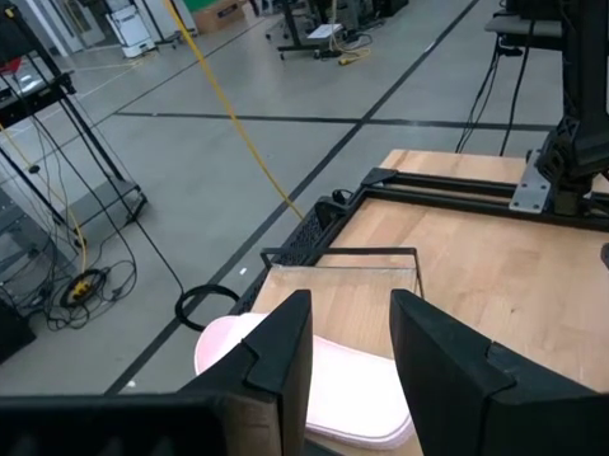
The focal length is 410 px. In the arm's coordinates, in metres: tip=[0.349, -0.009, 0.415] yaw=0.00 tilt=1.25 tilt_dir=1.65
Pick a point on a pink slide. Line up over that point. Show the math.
Pink slide: at (356, 404)
Going straight down, the gripper lands: below the picture
Error right in the picture ≈ -0.047 m
Error up in the picture ≈ 0.185 m
Picture right, in the arm's axes = (cos(yaw), sin(yaw)) = (cos(0.00), sin(0.00)) = (1.000, 0.000)
Picture up, in the arm's axes = (-sin(yaw), cos(yaw)) = (0.000, 1.000)
Move = error right × picture right + error up × picture up = -0.047 × (1.000, 0.000) + 0.185 × (0.000, 1.000) = (-0.047, 0.185) m
New position = tip + move = (0.349, -0.009) + (-0.047, 0.185) = (0.302, 0.176) m
Length of the move = √((-0.047)² + 0.185²) = 0.191 m
Lined up already (within 0.02 m)? 0.191 ≥ 0.02, so no
